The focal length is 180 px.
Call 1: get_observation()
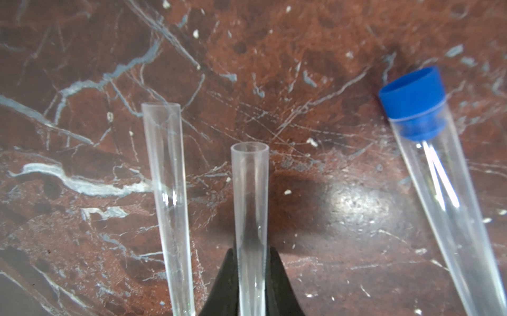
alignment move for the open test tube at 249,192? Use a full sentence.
The horizontal and vertical correction to target the open test tube at 249,192 is 0.002m to the left and 0.033m up.
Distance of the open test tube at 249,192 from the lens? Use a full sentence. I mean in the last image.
The camera's distance to the open test tube at 249,192 comes out to 0.090m.
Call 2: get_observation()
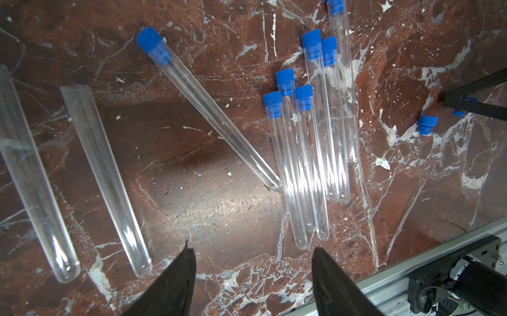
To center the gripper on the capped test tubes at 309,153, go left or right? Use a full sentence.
Compared with the jaws, the capped test tubes at 309,153 are off to the right.
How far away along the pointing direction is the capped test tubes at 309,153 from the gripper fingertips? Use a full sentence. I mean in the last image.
Only counting the approach direction, the capped test tubes at 309,153 are forward of the fingertip plane by 0.104m.
